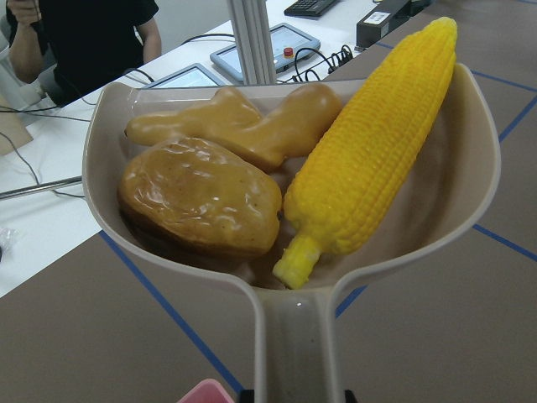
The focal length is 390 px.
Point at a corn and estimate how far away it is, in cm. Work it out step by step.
Pixel: (338, 197)
Edge pixels: (331, 127), (405, 176)
Apparent size = sqrt((405 - 331)^2 + (176 - 127)^2) = 89 px
Real size: about 4.3 cm
Distance = focal length * real size / apparent size = 390 * 4.3 / 89 = 18.8 cm
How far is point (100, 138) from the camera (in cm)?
20.4
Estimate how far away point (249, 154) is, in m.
0.20
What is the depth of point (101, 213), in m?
0.17
